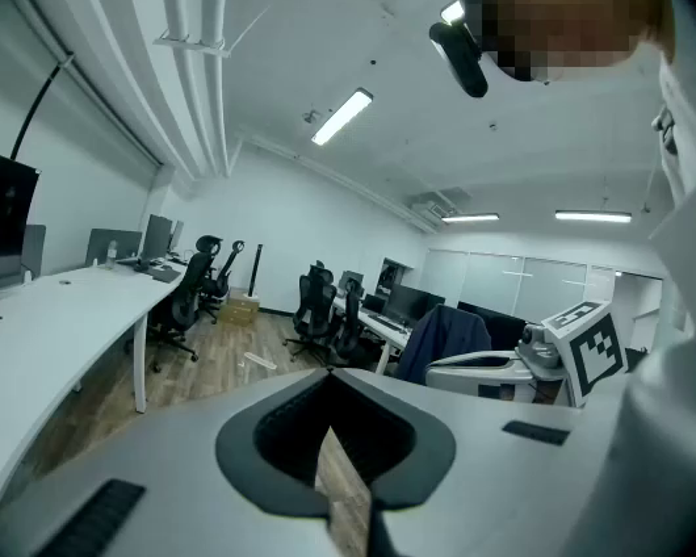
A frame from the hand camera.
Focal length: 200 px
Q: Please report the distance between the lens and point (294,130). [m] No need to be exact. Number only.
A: 2.7
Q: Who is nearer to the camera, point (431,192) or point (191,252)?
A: point (191,252)
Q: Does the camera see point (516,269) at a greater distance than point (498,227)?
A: nope
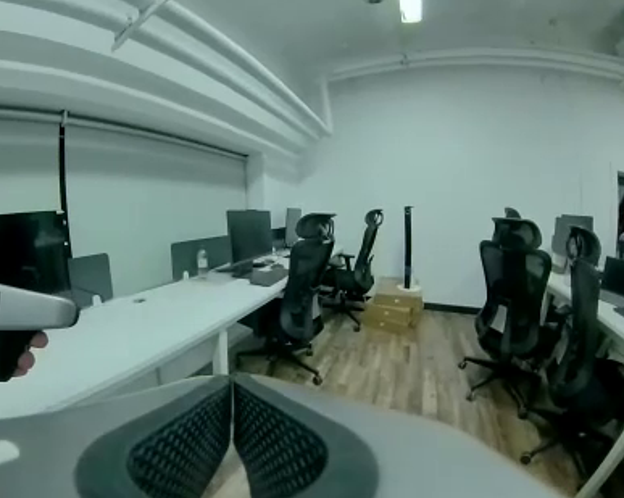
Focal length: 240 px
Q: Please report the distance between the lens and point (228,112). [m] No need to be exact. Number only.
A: 1.7
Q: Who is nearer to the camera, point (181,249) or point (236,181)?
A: point (181,249)
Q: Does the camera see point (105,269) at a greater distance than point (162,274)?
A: nope
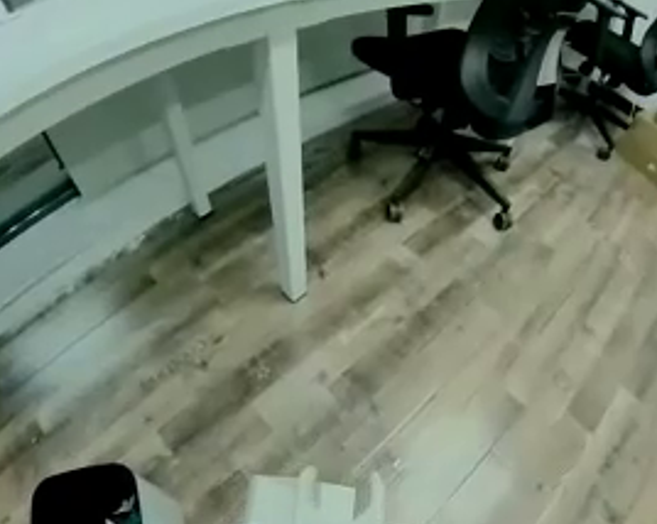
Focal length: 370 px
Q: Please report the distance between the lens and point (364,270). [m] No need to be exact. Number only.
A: 1.1
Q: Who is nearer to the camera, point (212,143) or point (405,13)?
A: point (405,13)
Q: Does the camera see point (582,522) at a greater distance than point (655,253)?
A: nope
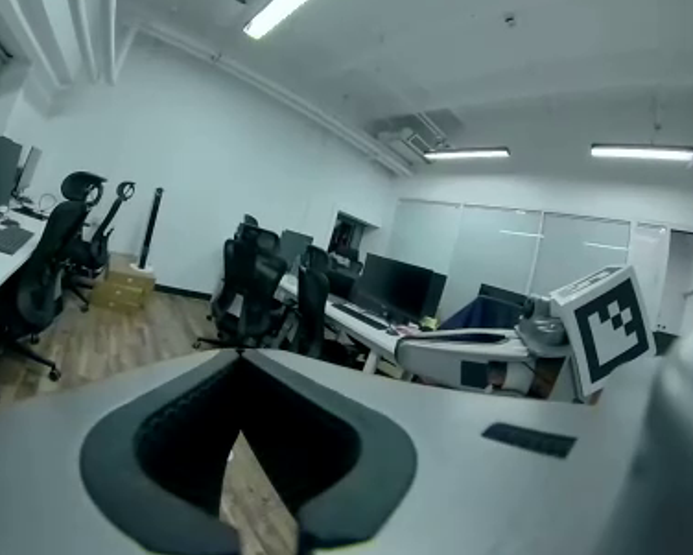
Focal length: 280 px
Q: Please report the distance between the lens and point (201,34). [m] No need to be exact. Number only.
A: 1.9
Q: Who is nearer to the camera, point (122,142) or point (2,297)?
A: point (2,297)
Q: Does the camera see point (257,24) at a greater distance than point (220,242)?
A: nope
